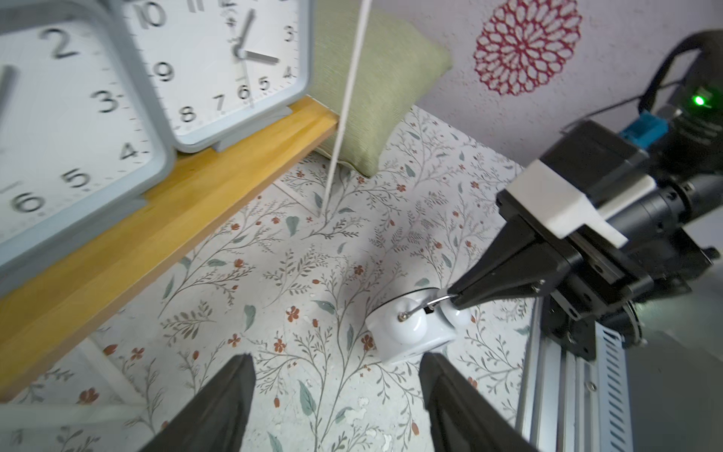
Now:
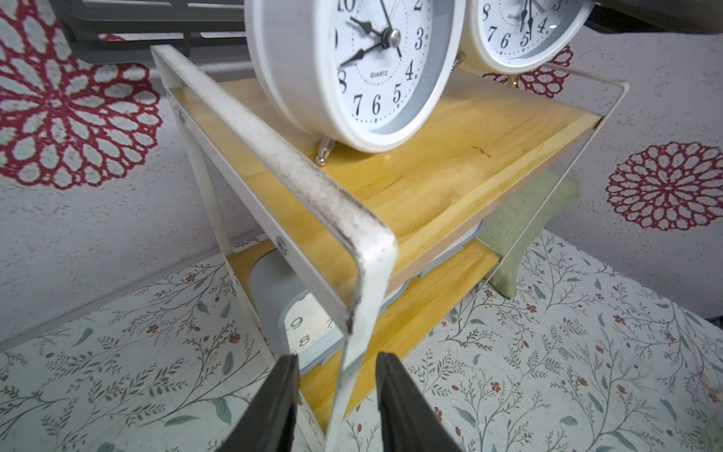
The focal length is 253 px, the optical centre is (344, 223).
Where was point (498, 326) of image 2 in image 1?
[367, 211]
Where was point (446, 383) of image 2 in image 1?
[306, 279]
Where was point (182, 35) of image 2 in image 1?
out of view
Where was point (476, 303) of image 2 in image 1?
[346, 192]
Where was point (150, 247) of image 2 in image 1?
out of view
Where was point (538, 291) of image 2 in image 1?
[409, 170]
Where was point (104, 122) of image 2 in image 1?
out of view
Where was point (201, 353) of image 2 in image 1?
out of view
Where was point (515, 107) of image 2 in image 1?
out of view
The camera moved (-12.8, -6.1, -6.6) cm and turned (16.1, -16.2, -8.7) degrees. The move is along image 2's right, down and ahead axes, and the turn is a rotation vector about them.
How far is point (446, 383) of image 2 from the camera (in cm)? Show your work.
In image 1: (306, 279)
Lens distortion: small, but non-square pixels can throw off triangulation
Estimated depth ≈ 37.0 cm
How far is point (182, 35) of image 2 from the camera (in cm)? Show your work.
In image 1: out of view, so can't triangulate
Estimated depth ≈ 24.9 cm
